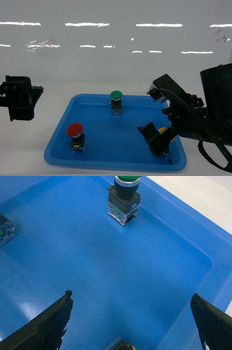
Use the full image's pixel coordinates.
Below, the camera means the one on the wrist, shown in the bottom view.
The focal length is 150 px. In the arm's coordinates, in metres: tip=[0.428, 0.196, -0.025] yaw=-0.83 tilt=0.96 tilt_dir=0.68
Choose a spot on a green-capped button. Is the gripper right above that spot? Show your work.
Green-capped button: pixel (124, 197)
Where the gripper would land: (122, 313)
Gap right in the picture ≈ -0.003 m
Gap up in the picture ≈ 0.123 m
Picture right, in the arm's axes = (cos(yaw), sin(yaw)) = (cos(-0.83), sin(-0.83)) = (0.675, -0.738)
Picture up, in the arm's axes = (-sin(yaw), cos(yaw)) = (0.738, 0.675)
Move = gap right * picture right + gap up * picture up = -0.003 * (0.675, -0.738) + 0.123 * (0.738, 0.675) = (0.089, 0.085) m
Goal = tip + move = (0.428, 0.196) + (0.089, 0.085) = (0.517, 0.281) m
Length of the move = sqrt(0.089^2 + 0.085^2) = 0.123 m
Lined up (within 0.02 m)? 0.123 >= 0.02, so no
